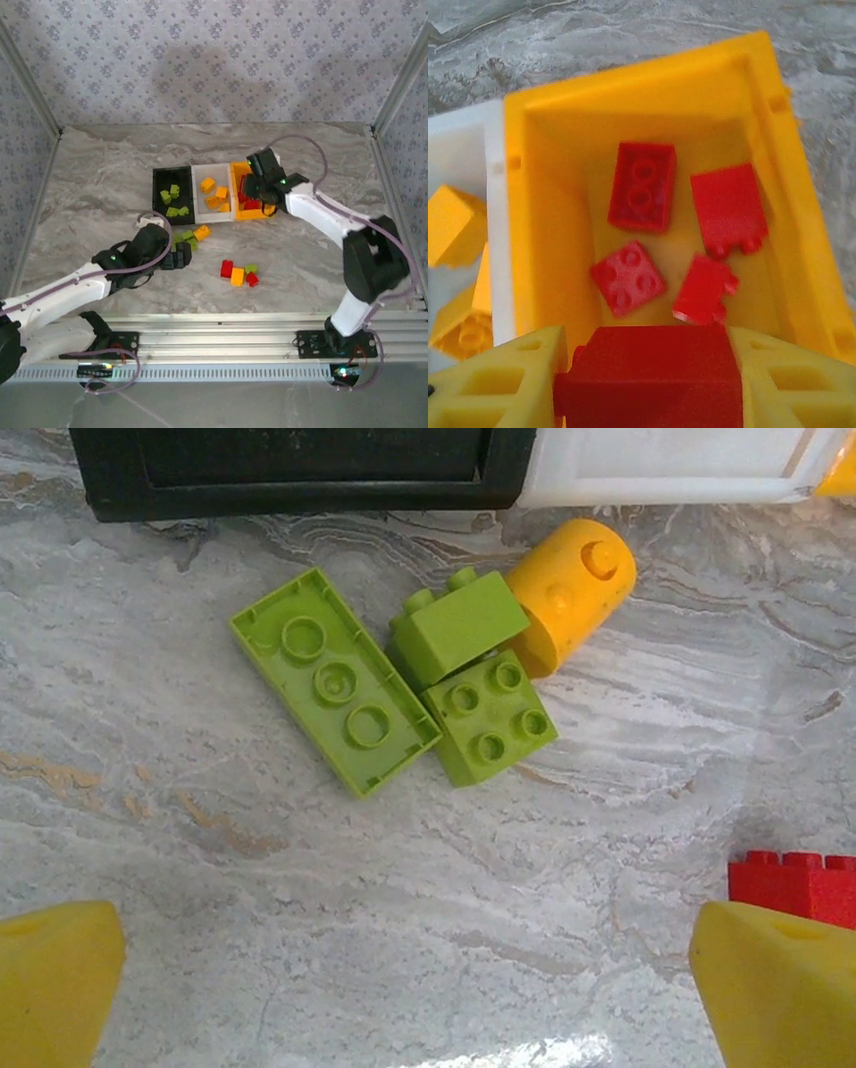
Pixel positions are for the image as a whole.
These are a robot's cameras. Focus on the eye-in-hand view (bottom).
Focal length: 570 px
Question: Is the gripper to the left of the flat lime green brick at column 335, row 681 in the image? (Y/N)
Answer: N

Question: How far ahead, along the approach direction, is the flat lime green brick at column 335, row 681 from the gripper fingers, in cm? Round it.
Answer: 9

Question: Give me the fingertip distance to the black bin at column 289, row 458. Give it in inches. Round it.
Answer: 5

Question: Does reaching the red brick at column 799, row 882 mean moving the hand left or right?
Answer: right

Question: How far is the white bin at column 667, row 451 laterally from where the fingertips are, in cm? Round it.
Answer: right: 8

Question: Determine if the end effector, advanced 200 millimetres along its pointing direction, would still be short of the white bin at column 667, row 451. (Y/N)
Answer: N

